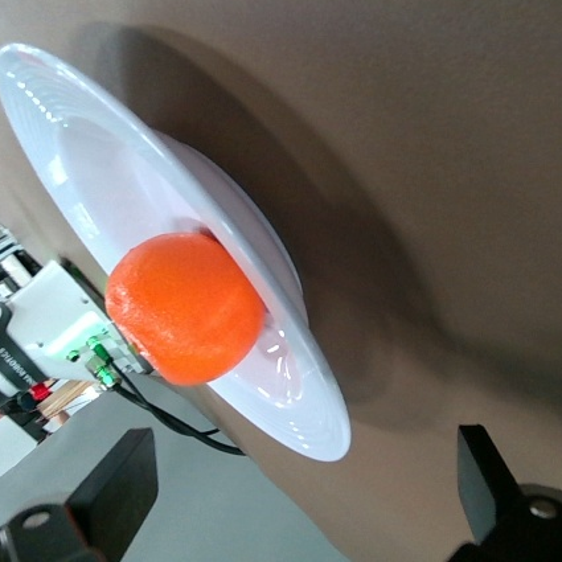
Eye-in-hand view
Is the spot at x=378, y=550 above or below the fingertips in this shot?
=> Below
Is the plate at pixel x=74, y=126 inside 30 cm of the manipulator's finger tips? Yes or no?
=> Yes
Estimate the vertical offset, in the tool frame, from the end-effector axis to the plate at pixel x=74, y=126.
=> Up: 10.4 cm
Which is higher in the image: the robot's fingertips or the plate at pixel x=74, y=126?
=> The plate at pixel x=74, y=126
